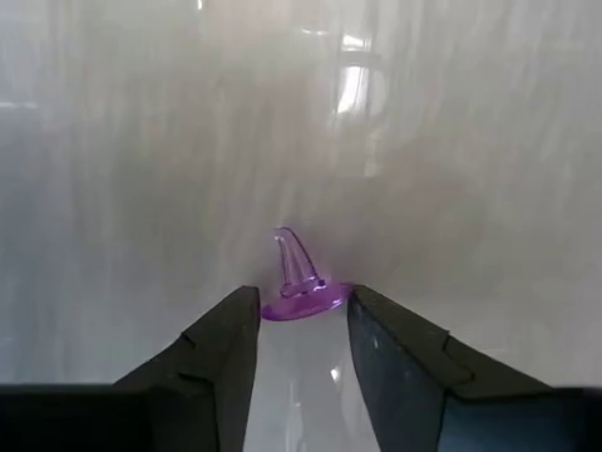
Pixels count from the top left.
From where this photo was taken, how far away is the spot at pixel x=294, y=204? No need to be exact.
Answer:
roughly 10cm
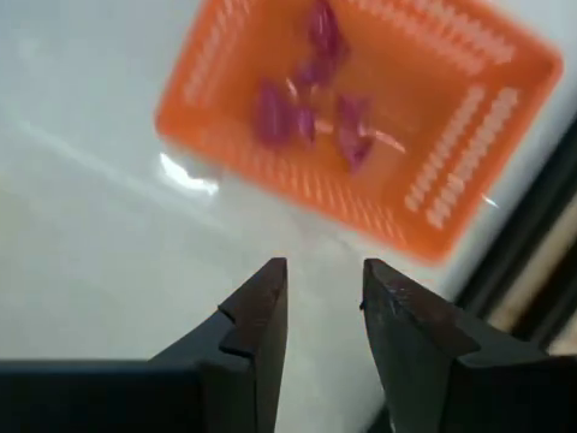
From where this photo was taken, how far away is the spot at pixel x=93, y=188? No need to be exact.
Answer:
roughly 23cm
